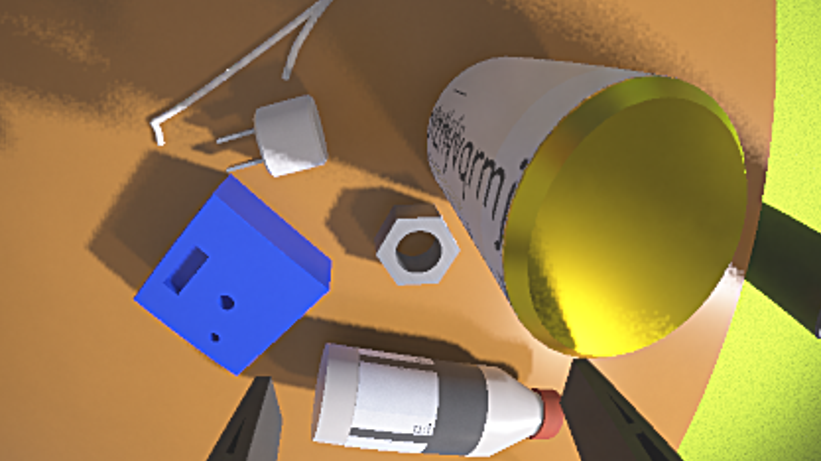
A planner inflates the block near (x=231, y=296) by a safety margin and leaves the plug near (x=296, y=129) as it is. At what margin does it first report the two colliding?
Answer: 0.2 inches
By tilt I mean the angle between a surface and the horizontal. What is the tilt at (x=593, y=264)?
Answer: 0 deg
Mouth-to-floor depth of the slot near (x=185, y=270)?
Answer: 0.2 inches
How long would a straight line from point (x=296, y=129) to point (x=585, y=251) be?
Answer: 4.4 inches
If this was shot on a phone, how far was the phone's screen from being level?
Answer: 25 deg
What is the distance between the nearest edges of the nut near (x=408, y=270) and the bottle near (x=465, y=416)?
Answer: 1.5 inches
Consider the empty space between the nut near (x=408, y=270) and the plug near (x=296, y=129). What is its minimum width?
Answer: 1.5 inches
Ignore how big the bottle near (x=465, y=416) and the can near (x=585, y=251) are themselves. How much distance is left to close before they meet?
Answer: 3.0 inches
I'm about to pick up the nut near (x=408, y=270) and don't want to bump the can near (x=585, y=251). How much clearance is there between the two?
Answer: 0.3 inches
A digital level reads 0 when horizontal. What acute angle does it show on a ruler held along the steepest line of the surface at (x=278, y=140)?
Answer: 1 deg
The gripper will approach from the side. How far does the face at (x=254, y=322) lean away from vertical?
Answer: 90 deg
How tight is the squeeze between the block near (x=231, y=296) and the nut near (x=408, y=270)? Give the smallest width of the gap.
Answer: 0.9 inches
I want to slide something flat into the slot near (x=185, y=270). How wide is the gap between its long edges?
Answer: 0.3 inches
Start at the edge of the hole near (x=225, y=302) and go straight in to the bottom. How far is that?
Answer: 0.2 inches
